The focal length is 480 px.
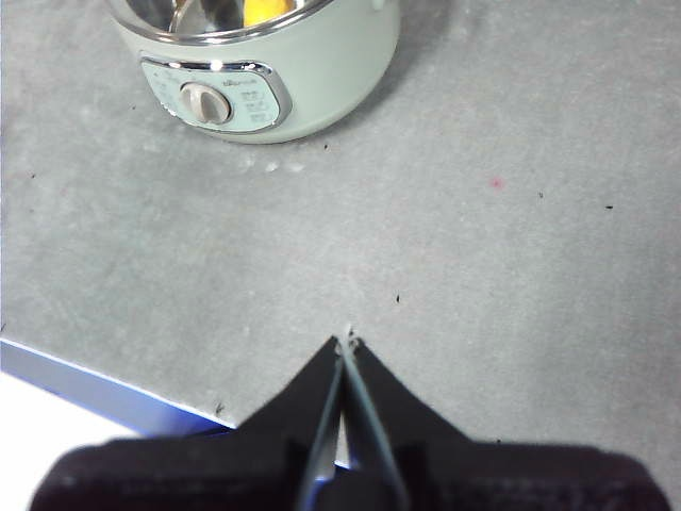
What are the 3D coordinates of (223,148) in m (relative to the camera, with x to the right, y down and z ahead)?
(-0.121, -0.102, 0.466)

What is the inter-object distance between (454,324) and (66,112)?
0.455 m

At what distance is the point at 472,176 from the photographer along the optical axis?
0.417 metres

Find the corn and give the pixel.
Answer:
[267,12]

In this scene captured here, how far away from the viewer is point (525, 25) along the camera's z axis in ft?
1.554

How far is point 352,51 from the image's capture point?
0.383 meters

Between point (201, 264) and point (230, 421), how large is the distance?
0.444 ft

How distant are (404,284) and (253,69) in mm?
200

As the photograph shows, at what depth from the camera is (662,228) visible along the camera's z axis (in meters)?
0.377

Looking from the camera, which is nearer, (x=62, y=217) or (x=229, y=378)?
(x=229, y=378)

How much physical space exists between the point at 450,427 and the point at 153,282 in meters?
0.384

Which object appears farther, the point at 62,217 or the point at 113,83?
the point at 113,83

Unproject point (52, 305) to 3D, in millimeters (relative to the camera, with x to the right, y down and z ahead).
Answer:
(-260, 45, 423)

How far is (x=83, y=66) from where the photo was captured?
0.536 metres

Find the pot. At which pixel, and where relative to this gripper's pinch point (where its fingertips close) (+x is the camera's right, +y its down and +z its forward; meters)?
(310, 80), offset (-0.030, -0.162, 0.244)

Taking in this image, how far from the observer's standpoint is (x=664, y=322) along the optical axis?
349 mm

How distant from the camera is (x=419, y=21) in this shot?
19.48 inches

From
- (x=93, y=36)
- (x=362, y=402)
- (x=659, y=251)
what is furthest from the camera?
(x=93, y=36)

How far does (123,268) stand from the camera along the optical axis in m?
0.428
